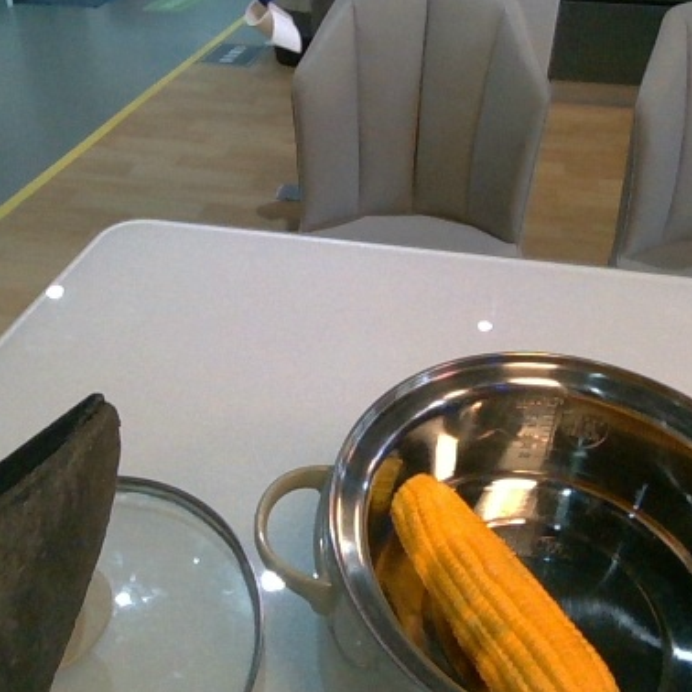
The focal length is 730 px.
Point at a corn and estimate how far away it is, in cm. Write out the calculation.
Location: (495, 597)
Edges: (454, 638), (531, 574)
Apparent size = sqrt((531 - 454)^2 + (638 - 574)^2) = 100 px
Real size: about 4.7 cm
Depth = focal length * real size / apparent size = 730 * 4.7 / 100 = 34.3 cm
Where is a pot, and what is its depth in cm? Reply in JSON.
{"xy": [368, 451], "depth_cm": 38.9}
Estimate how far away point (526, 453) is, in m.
0.439
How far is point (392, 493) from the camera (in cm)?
40.0
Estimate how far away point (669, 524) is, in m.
0.406
